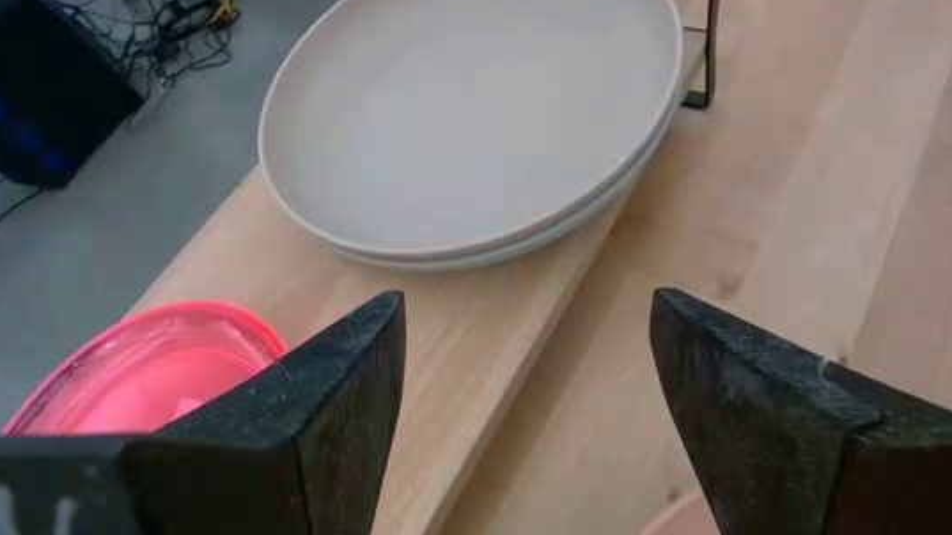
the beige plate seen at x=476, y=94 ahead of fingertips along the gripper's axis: 180 millimeters.
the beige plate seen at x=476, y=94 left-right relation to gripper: Left.
